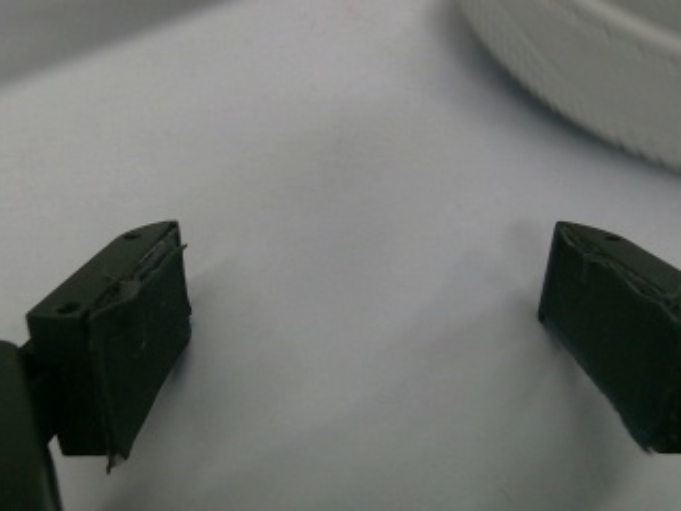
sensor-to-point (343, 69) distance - 5.5 inches
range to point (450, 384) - 3.9 inches
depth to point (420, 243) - 4.5 inches
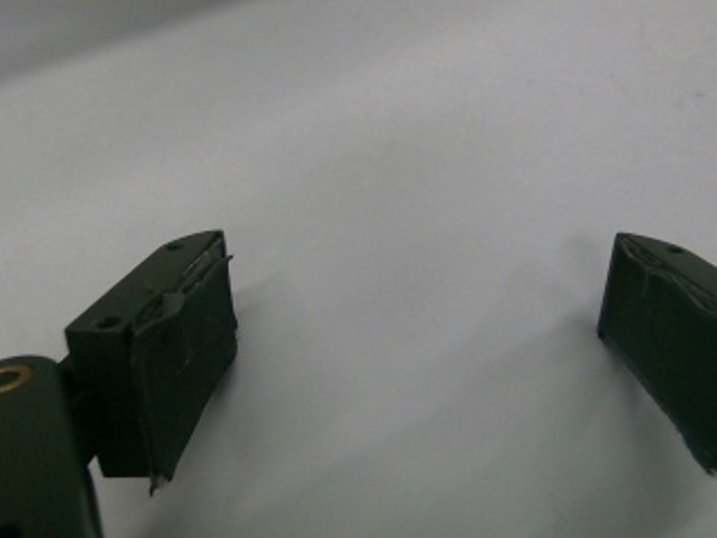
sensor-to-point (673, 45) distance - 5.6 inches
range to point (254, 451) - 3.8 inches
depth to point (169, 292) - 2.9 inches
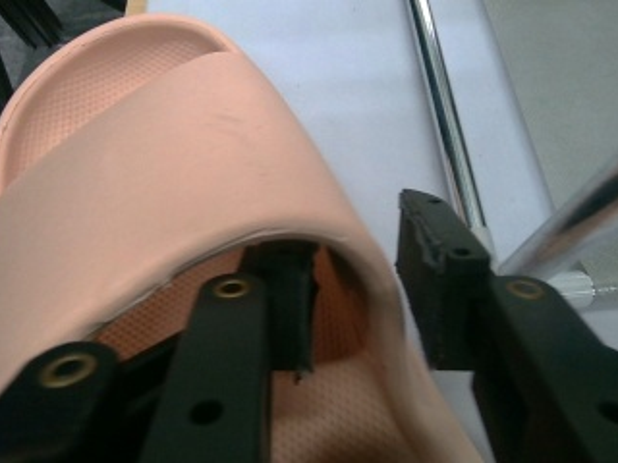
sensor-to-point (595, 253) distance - 5.1 inches
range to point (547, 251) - 2.9 inches
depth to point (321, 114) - 6.5 inches
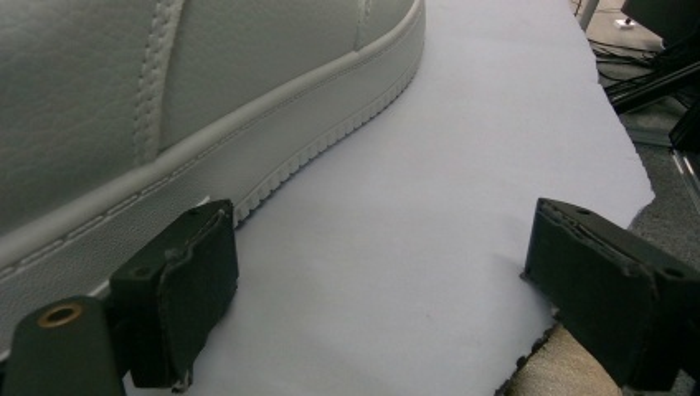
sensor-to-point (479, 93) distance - 6.7 inches
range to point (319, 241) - 4.4 inches
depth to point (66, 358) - 1.9 inches
